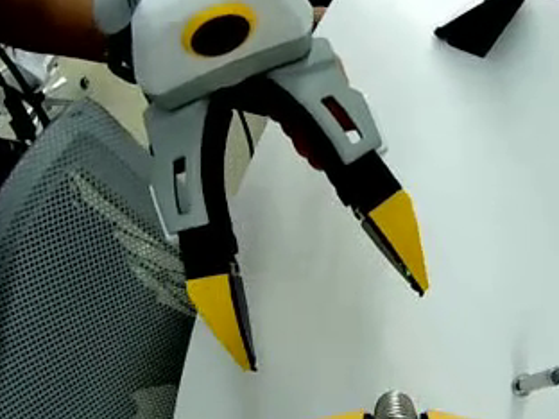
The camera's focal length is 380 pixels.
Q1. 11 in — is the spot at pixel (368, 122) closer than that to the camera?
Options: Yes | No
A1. Yes

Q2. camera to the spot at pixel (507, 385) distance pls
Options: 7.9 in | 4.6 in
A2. 7.9 in

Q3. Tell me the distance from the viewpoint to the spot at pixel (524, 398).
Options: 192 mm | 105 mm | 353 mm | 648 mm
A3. 192 mm

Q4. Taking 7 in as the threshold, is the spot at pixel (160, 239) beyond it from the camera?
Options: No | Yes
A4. Yes

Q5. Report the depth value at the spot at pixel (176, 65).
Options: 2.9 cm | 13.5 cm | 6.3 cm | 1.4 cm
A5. 13.5 cm

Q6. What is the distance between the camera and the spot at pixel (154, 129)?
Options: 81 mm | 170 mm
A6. 170 mm

